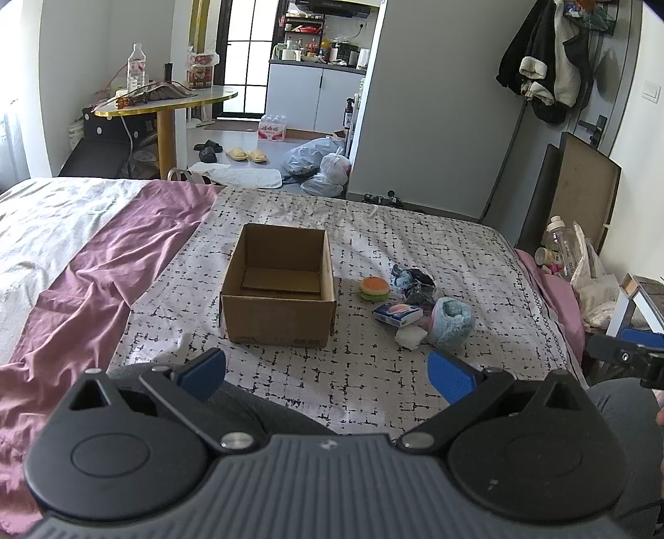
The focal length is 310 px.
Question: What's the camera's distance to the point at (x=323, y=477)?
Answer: approx. 4.9 centimeters

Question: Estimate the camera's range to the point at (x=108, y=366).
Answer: approx. 36.6 centimeters

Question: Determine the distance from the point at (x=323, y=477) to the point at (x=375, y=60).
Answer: approx. 170.3 centimeters

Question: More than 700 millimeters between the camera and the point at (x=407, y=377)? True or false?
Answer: false

